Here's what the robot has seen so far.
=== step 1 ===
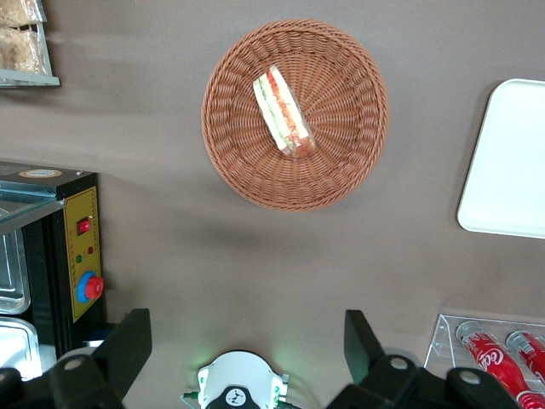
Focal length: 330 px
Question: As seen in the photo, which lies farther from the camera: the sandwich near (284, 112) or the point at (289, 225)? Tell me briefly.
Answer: The more distant is the point at (289, 225).

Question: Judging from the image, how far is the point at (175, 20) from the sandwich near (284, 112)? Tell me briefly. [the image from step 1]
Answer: Close to 25.0 centimeters.

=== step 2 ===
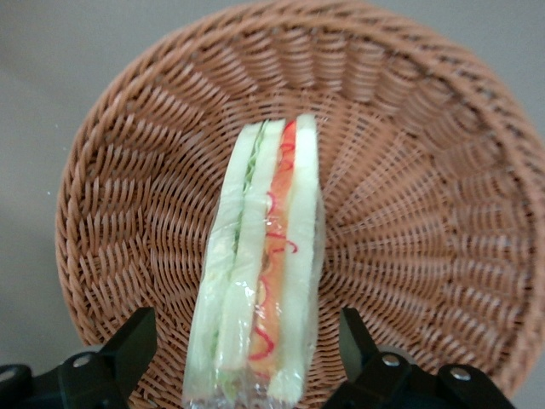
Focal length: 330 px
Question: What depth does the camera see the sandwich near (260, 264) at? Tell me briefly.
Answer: About 14.1 centimeters.

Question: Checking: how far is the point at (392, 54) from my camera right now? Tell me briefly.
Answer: The camera is 16.8 centimeters from the point at (392, 54).

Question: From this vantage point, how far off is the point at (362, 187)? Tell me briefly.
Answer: I'd say 21.7 centimeters.

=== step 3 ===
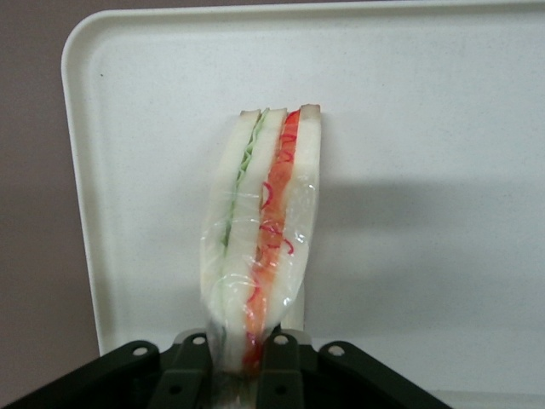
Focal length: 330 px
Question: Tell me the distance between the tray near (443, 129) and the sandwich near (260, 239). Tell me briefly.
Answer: About 13.6 centimeters.

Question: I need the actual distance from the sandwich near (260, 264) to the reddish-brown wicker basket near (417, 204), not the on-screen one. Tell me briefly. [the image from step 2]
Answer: My estimate is 12.6 centimeters.

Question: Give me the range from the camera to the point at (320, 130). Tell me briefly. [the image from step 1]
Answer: 56.0 centimeters or so.

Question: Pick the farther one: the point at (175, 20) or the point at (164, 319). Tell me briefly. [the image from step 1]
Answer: Farther: the point at (164, 319)

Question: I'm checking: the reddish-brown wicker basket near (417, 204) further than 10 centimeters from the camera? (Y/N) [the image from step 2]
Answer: Y

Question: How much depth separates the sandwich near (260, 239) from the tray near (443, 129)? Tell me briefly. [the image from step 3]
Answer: Something like 6.4 centimeters.

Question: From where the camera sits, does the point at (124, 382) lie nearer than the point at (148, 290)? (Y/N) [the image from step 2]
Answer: Y

